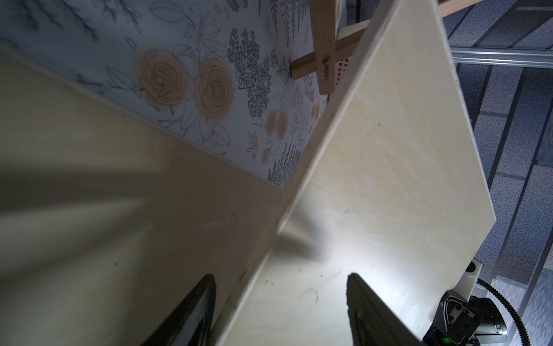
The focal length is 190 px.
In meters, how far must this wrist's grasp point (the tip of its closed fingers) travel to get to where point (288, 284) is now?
0.009

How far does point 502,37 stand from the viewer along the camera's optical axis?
0.550 metres

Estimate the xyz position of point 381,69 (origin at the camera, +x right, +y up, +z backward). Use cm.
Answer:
(4.2, 4.0, -8.0)

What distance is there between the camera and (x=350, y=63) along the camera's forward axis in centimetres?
7.5

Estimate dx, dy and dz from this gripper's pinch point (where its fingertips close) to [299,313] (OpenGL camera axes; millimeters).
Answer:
(12, -29, -21)

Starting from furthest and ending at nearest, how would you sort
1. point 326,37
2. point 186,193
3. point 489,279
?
1. point 489,279
2. point 326,37
3. point 186,193

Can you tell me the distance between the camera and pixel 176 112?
11.7 centimetres

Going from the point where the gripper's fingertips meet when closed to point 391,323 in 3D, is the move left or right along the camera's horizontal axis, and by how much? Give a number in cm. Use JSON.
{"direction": "right", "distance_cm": 3.6}

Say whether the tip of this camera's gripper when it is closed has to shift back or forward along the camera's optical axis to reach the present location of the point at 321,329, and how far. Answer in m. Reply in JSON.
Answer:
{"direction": "forward", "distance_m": 0.041}

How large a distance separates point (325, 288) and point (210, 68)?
0.157m

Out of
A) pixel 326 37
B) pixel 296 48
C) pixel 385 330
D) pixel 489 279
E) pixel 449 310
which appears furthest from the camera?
pixel 489 279

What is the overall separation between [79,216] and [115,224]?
0.015 m

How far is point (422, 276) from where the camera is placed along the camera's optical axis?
221 millimetres

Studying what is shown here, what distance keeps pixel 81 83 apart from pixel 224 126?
9.3cm

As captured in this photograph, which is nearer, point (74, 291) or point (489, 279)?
point (74, 291)

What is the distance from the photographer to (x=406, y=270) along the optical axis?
7.30 inches

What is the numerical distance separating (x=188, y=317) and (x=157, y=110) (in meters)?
0.095

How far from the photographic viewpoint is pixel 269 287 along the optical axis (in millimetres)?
96

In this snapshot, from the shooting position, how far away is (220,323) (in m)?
0.081

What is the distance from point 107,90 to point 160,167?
0.040 metres

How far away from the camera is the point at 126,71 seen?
8.8 centimetres

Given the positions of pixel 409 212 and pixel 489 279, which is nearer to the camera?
pixel 409 212

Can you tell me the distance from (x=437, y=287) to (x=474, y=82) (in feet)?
2.290

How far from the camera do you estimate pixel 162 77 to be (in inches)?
4.12

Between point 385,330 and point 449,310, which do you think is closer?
point 385,330

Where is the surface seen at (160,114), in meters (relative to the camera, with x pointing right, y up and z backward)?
(-0.066, 0.030, -0.108)

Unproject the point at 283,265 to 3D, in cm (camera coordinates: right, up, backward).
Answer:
(0.2, -4.3, -9.5)
